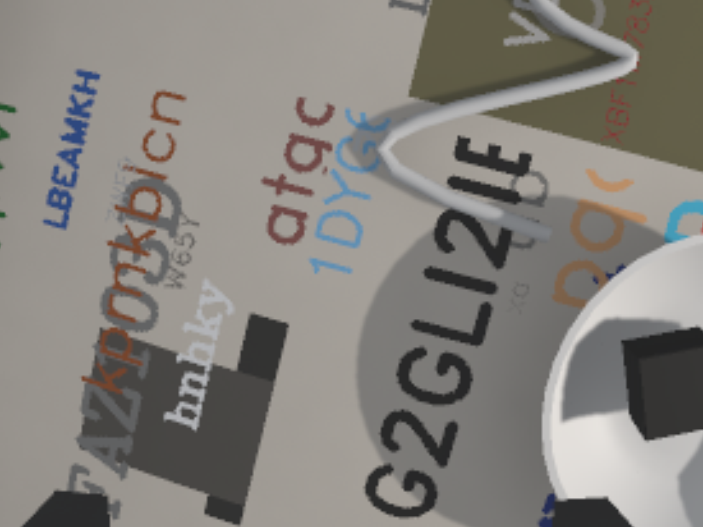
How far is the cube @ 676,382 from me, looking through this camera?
Somewhere near 25.2 centimeters.
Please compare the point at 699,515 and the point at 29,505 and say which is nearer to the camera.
The point at 699,515, it seems.
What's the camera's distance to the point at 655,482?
It's 28.6 centimeters away.
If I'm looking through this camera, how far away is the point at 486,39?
28.2 centimeters, roughly.
